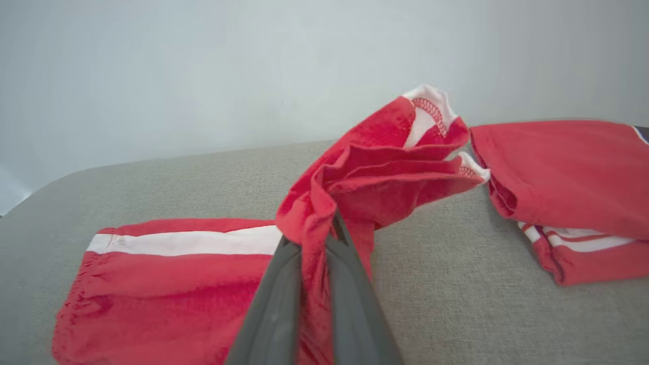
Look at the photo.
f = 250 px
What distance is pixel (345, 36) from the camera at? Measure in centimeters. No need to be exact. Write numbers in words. Forty-three centimetres
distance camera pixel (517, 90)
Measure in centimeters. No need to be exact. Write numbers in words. Forty-four centimetres
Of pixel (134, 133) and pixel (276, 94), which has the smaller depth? Pixel (276, 94)
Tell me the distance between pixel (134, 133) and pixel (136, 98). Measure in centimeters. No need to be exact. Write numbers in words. Eleven centimetres
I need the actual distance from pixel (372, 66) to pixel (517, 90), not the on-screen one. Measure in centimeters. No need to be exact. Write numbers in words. Twenty-seven centimetres
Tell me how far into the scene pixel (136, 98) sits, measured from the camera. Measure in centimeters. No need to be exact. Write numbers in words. Fifty-six centimetres
